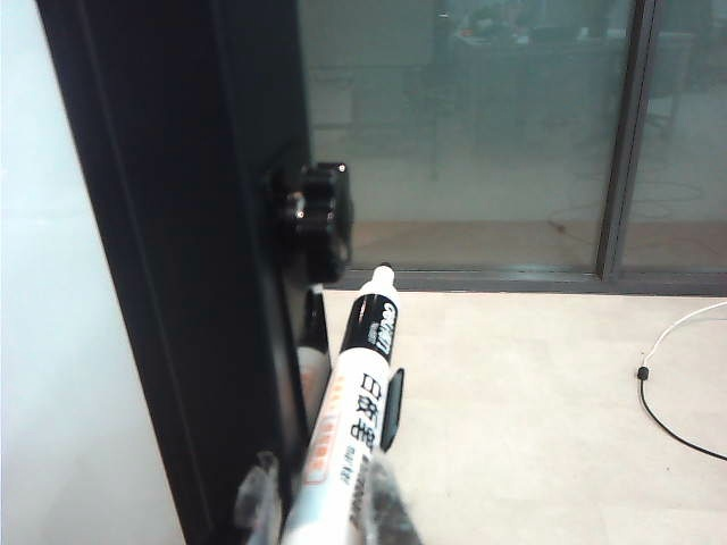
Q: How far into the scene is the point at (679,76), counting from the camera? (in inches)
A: 58.5in or so.
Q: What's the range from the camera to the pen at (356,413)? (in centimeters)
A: 10.3cm or so.
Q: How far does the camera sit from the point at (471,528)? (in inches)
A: Somewhere near 41.2in.
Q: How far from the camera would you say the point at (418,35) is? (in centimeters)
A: Approximately 137.7cm.
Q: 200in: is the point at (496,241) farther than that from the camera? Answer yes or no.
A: no
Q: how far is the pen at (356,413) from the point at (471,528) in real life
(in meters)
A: roughly 1.085m
